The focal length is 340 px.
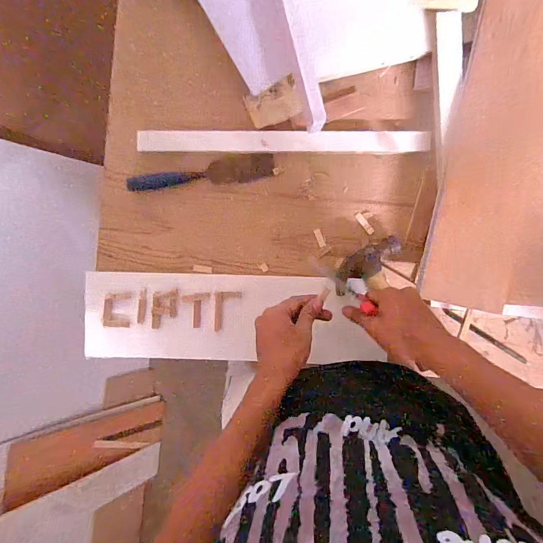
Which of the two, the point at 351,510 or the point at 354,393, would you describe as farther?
the point at 354,393

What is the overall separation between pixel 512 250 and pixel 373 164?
0.252 m

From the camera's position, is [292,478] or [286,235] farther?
[286,235]

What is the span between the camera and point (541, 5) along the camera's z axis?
1.642ft

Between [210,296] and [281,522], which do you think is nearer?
[281,522]

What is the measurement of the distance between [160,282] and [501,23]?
2.178ft

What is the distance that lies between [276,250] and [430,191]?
267 millimetres

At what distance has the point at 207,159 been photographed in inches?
22.55

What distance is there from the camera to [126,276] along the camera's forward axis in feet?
1.898

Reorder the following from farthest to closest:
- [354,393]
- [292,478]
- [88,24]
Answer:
[88,24]
[354,393]
[292,478]

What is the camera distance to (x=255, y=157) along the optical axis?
1.879ft

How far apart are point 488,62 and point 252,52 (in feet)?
1.171

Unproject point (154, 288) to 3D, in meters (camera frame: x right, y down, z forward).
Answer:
(-0.202, 0.028, 0.587)

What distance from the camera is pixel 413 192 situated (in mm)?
571

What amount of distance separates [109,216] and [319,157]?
1.226ft

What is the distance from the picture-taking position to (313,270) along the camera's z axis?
23.29 inches

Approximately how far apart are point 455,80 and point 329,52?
207 millimetres

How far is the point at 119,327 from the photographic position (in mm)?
582

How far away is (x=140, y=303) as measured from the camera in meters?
0.588

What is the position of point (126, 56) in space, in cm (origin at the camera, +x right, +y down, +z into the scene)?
(-24.8, -36.8, 56.5)

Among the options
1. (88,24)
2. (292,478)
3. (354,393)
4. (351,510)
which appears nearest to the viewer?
(351,510)

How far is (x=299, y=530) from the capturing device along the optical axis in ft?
0.853

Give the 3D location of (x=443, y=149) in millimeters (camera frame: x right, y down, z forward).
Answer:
(271, -193, 546)
